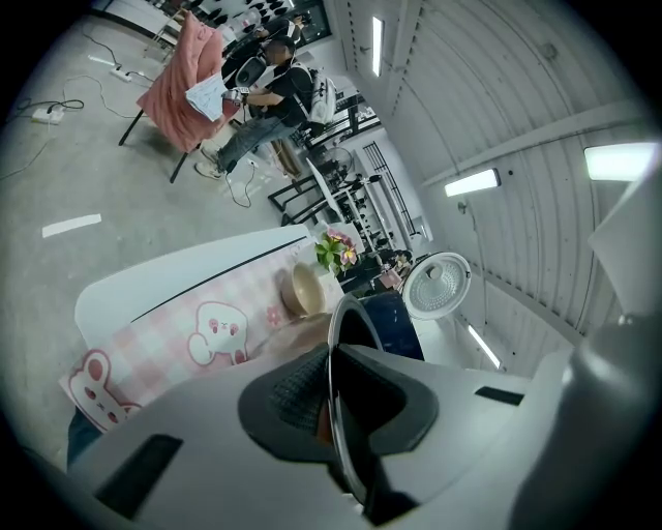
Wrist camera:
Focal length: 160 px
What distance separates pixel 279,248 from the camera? 0.356 m
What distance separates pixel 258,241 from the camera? 0.294 m
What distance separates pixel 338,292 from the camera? 0.629 m
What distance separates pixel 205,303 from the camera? 0.159 m
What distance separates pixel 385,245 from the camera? 3.319 m
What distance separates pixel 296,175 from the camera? 3.356 m
